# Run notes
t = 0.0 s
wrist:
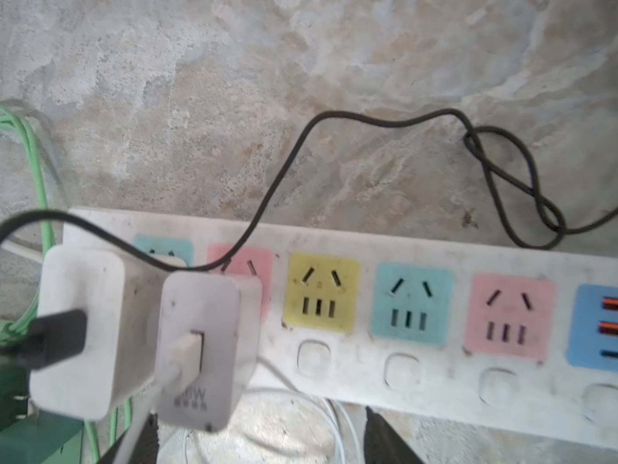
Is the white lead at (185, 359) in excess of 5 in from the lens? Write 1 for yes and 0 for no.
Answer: 0
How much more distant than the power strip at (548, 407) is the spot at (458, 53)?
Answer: 1.6 in
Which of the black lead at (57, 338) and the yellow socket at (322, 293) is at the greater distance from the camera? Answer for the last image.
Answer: The yellow socket
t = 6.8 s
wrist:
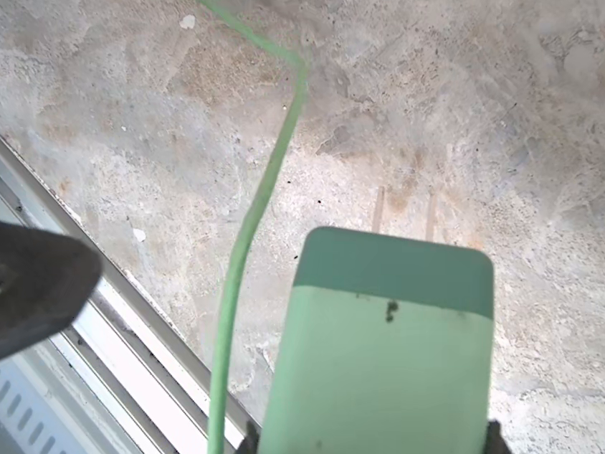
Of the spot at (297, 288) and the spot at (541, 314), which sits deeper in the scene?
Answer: The spot at (541, 314)
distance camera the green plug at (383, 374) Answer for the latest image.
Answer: 3.5 in
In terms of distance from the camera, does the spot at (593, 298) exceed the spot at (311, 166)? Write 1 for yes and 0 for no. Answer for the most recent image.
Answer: 0
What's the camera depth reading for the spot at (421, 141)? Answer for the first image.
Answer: 7.2 in
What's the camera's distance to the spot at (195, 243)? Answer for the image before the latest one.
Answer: 5.8 in
